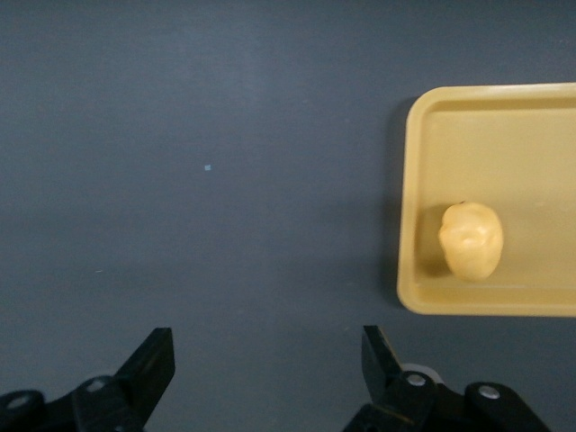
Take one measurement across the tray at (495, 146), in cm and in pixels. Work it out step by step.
Actual span ≈ 26.7 cm
Edges: (486, 86), (486, 314)
Span in the image = 314 - 86 = 228 px
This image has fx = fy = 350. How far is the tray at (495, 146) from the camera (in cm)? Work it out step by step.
Depth = focal length · actual span / span in the image = 350 · 26.7 / 228 = 41.0 cm
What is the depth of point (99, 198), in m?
0.455
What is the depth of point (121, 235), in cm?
46.6
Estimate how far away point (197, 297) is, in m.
0.482
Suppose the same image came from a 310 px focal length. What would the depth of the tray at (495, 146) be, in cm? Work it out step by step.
Depth = focal length · actual span / span in the image = 310 · 26.7 / 228 = 36.3 cm
